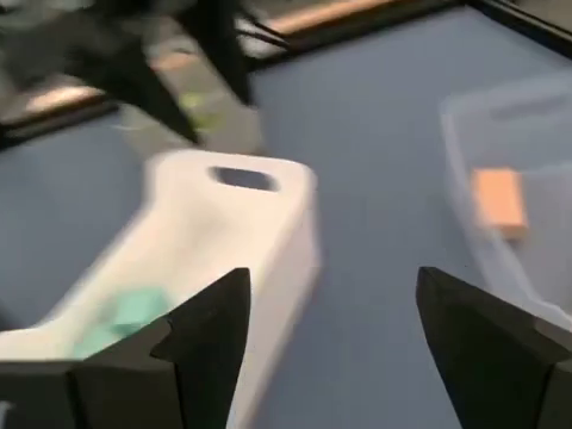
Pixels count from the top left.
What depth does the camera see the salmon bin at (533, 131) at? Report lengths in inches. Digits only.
11.4

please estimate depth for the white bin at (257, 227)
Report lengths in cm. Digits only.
32.1

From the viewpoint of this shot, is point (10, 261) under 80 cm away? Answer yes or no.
Yes

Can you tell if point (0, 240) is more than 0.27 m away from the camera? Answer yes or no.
Yes

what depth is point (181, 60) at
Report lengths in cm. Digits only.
47.7

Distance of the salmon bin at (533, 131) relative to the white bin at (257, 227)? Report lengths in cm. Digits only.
22.7

